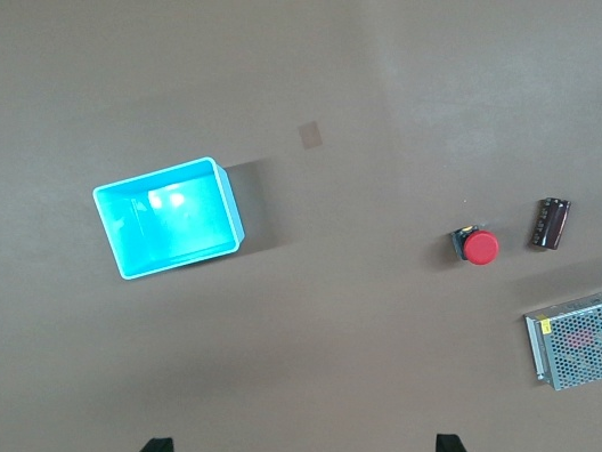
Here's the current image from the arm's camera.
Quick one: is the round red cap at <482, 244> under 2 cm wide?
No.
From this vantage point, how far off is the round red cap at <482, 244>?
Looks like 19.6 in.
